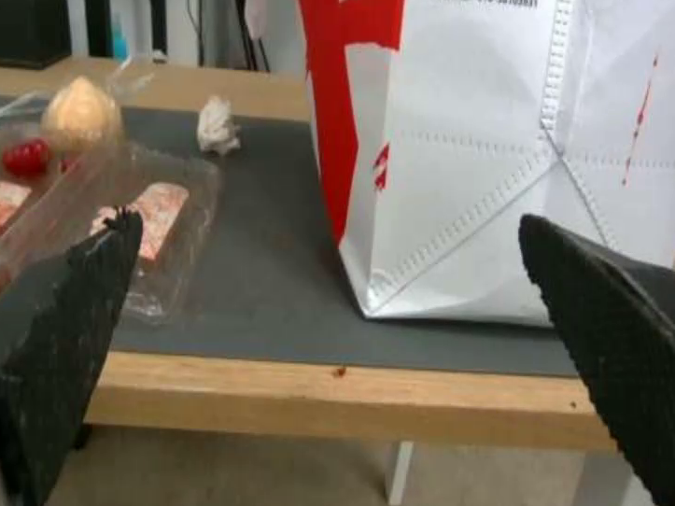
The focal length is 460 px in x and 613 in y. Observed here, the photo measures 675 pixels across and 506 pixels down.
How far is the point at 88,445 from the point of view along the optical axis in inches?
45.60

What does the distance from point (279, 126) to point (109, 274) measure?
19.67 inches

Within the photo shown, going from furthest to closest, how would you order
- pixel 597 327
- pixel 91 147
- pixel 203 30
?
1. pixel 203 30
2. pixel 91 147
3. pixel 597 327

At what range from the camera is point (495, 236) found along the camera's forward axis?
0.29m

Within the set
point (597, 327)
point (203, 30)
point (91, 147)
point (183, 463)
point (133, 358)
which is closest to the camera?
point (597, 327)

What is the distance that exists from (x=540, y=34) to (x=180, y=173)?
31.0 cm

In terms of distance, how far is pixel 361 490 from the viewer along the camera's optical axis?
120.8 centimetres

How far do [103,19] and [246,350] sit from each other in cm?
86.8

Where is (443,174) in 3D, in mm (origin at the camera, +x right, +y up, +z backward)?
(63, 36, -276)

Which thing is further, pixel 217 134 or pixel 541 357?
pixel 217 134

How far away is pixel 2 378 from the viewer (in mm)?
65

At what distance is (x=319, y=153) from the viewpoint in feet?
1.08

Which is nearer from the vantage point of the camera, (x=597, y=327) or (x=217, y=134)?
(x=597, y=327)

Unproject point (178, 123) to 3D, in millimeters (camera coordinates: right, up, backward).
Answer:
(-199, 122, -548)

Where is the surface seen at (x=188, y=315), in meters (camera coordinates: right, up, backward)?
(-0.096, -0.030, -0.287)

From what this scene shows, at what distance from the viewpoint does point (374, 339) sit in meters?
0.30

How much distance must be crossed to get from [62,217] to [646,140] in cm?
39.6

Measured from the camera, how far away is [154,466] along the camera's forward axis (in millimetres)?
1153

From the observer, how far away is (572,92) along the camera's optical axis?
0.26 m

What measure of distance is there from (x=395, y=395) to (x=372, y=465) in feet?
3.49

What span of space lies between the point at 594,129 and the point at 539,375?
115 millimetres

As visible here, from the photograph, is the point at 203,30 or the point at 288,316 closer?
the point at 288,316

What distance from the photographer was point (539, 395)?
28.5 cm
